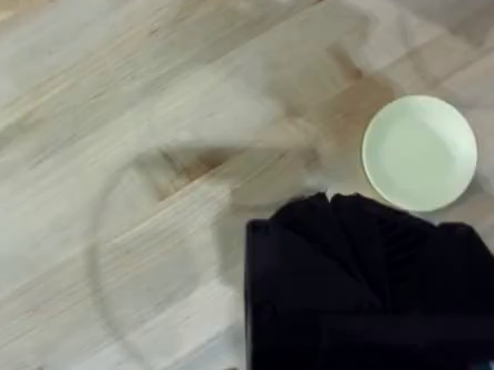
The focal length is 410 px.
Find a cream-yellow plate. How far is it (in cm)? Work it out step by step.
Position in the image: (419, 154)
Endpoints: (362, 153), (476, 153)
Apparent span = 476 - 362 = 114 px
Physical span ≈ 11.3 cm
Depth = focal length × physical span / apparent span = 410 × 11.3 / 114 = 40.6 cm
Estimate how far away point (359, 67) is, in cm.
40.7
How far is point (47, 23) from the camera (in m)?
0.393
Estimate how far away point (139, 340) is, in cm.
38.6
